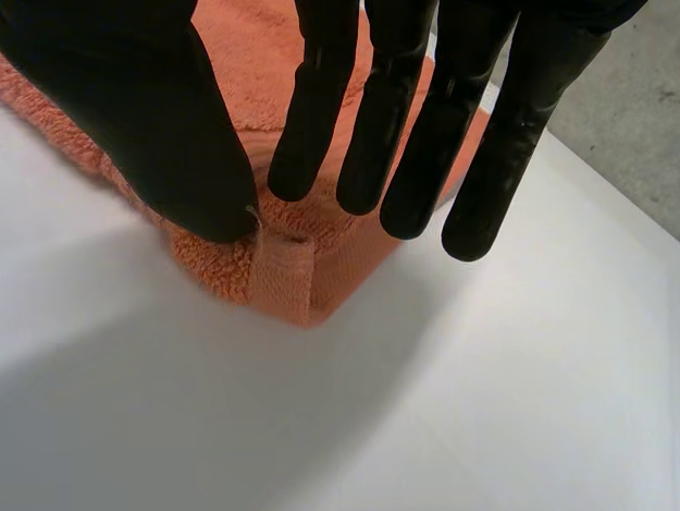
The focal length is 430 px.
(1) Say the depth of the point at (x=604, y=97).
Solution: about 52.2 centimeters
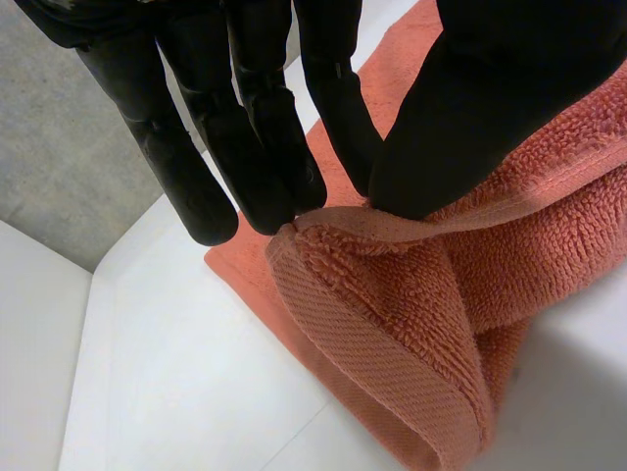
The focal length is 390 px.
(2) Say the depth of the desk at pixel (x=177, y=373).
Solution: about 28.5 centimeters
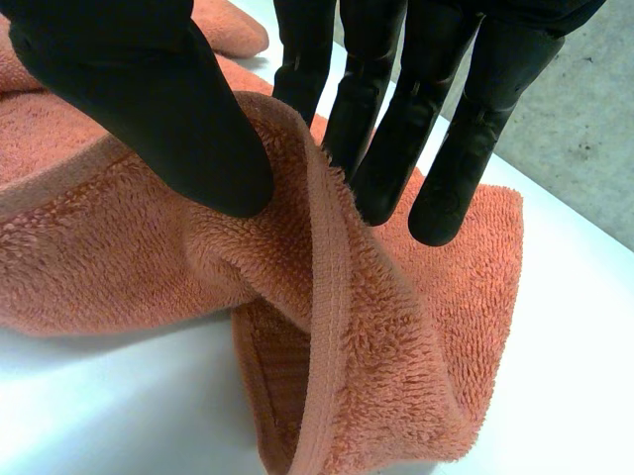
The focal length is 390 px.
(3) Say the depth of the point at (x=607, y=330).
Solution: about 35.7 centimeters
